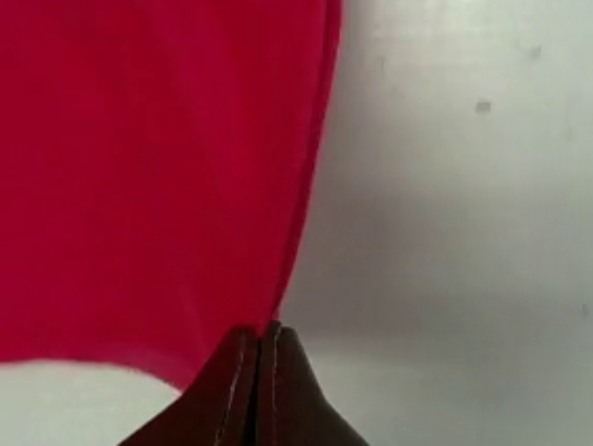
Distance of the point at 59,361 relative to the point at 547,160, in millimetres? A rough figure will do.
approximately 178 millimeters
Depth reading at the point at 59,361, in millimetres? A rough figure will do.
approximately 285 millimeters
How far does the camera sit from the point at 374,30, in millimetres? A rough figure will do.
approximately 259 millimeters
Say the depth of the point at 19,153. I need it in millimetres. A rough figure will do.
approximately 268 millimeters
Compute the depth of the point at 587,421 in camera coordinates. I need it in millimetres. A rough figure will do.
approximately 272 millimeters
